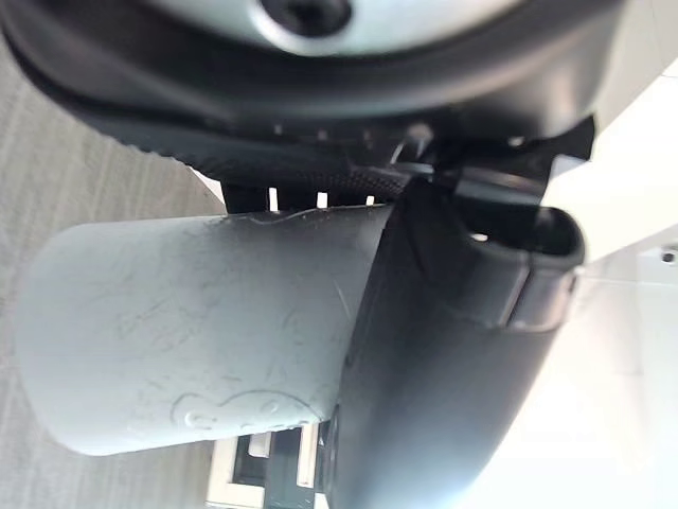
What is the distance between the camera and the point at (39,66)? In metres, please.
0.046

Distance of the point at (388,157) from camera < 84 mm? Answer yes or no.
yes

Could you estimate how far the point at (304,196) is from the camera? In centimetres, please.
9.8

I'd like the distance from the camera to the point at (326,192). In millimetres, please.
97

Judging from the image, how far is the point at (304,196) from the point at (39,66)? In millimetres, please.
61

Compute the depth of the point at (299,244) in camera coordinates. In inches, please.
3.7

